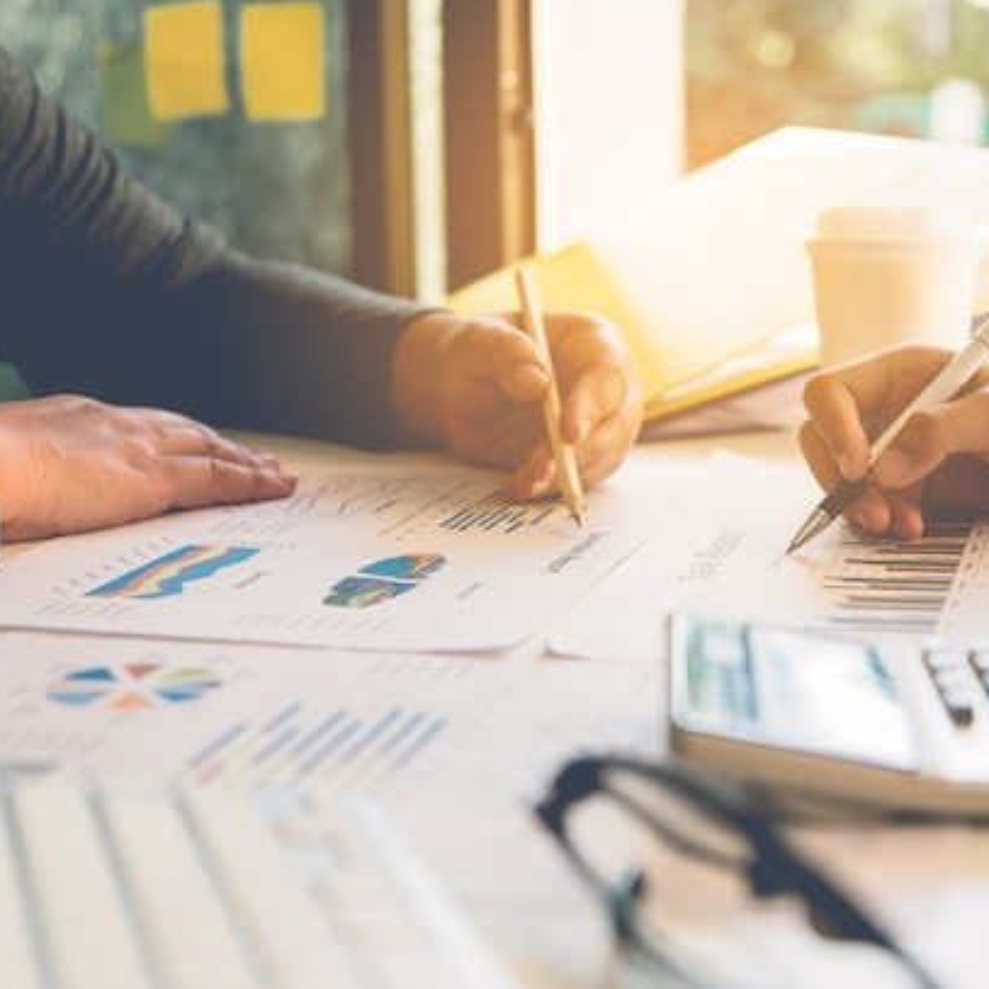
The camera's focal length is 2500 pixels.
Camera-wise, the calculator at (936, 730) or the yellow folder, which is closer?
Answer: The calculator
